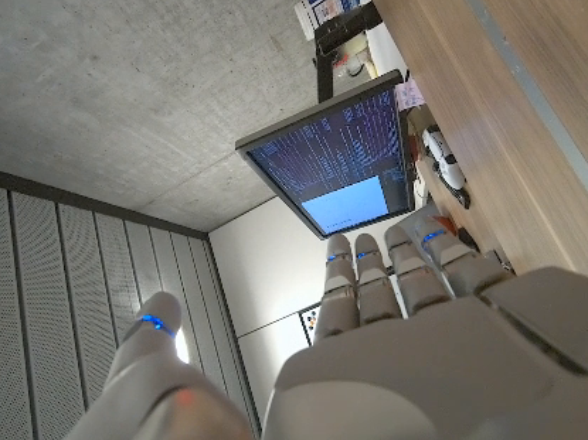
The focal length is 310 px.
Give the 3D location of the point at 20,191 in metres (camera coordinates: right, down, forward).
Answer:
(-1.239, -0.114, 1.478)

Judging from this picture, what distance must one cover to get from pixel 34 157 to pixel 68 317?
2.181ft

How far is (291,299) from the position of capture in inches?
92.45

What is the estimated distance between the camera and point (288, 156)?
2.473ft

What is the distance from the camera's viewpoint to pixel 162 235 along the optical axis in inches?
86.51

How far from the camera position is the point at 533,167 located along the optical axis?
306 millimetres

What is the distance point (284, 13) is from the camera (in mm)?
1267

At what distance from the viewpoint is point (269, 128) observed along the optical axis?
2.265 ft

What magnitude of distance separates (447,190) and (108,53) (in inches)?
48.07

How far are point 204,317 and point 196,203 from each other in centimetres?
75.0

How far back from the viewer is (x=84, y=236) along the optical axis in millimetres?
1663

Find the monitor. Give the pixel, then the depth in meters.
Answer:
[336, 169], 0.837 meters

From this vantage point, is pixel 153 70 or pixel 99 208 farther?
pixel 99 208

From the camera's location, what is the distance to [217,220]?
2.573 meters

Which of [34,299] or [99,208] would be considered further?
[99,208]

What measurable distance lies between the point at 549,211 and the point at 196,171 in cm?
184.7

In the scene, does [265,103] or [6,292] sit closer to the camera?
[6,292]

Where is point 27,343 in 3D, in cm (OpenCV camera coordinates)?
(-103.3, 44.3, 123.0)
